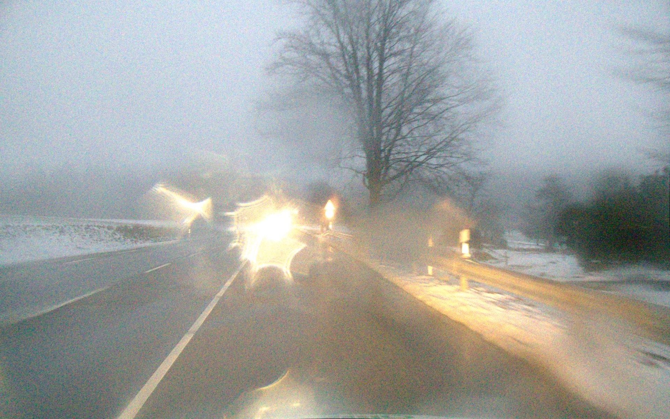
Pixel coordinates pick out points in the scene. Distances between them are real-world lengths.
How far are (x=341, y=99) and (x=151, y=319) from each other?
17128 mm

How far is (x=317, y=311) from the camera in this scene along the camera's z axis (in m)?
9.24

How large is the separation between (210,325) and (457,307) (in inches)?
150

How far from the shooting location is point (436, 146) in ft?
90.5

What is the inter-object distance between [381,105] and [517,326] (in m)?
22.7

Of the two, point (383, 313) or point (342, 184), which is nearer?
point (383, 313)

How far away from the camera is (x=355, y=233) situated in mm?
45773

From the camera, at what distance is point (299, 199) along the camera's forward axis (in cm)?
4565

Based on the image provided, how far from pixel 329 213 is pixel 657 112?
41.8 meters

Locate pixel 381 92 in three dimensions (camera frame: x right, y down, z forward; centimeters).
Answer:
(212, -552, 2873)

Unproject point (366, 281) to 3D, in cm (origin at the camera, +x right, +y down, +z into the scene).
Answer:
(62, 172, 1343)

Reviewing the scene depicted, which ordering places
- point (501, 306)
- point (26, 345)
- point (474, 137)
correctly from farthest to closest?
point (474, 137)
point (501, 306)
point (26, 345)

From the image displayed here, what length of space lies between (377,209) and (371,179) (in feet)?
5.63

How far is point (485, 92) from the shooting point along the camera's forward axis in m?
27.6

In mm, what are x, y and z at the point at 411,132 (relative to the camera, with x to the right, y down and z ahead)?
(3575, -3559, 28459)

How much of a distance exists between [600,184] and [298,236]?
29043 mm

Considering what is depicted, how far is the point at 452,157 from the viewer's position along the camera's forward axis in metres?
26.4

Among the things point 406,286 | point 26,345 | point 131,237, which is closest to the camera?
point 26,345

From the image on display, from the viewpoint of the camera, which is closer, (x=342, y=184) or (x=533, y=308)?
(x=533, y=308)

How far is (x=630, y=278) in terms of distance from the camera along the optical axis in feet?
58.2

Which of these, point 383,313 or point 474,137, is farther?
point 474,137

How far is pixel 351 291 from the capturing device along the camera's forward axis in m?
11.9

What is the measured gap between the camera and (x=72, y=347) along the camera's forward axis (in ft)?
22.7
